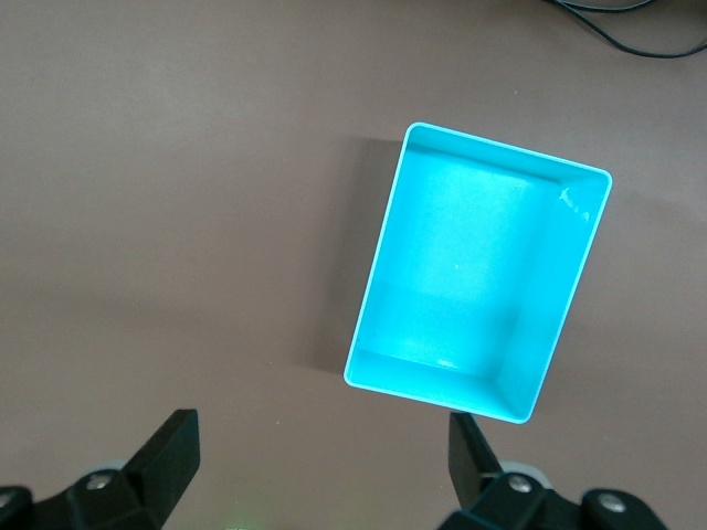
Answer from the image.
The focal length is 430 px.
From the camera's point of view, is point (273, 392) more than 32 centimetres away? yes
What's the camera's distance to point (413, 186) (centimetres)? 57.7 centimetres, roughly.
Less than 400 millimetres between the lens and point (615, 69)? no
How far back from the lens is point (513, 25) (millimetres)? About 541 millimetres.
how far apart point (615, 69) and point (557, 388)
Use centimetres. Close to 44.7 centimetres.
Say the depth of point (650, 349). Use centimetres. Point (650, 349) sits about 61.9 centimetres away.
